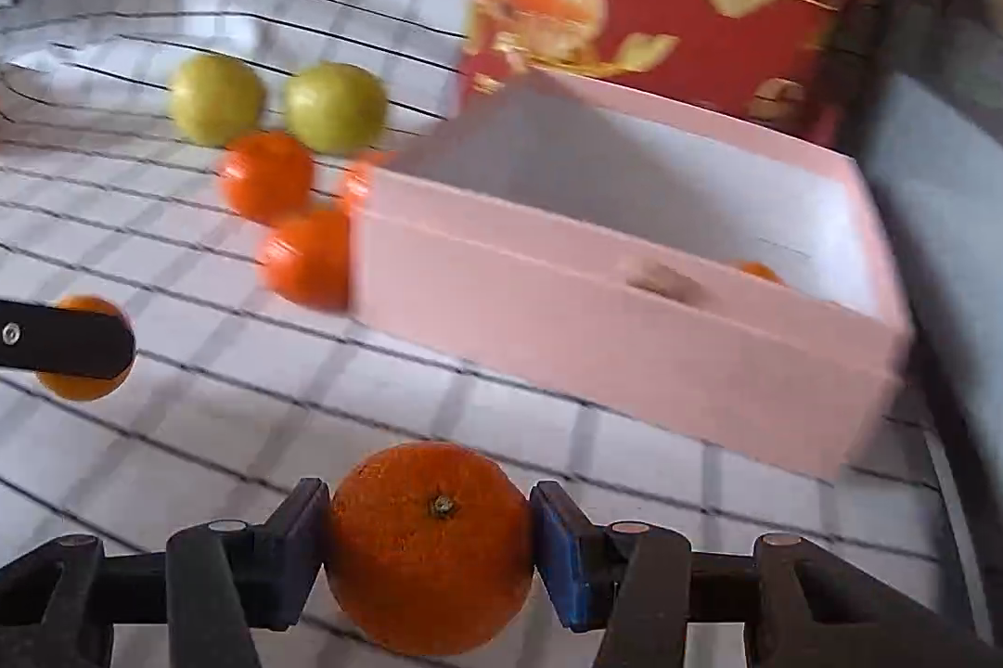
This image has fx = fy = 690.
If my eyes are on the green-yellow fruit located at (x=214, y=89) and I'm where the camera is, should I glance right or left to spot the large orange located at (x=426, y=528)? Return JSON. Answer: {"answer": "right"}
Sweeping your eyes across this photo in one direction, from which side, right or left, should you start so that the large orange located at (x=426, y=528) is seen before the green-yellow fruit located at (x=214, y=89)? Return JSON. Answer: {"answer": "right"}
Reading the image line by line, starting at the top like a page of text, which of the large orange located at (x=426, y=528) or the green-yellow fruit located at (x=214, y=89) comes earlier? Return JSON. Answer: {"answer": "the green-yellow fruit"}
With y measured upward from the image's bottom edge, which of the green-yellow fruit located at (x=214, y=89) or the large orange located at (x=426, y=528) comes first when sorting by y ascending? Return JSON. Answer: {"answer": "the large orange"}
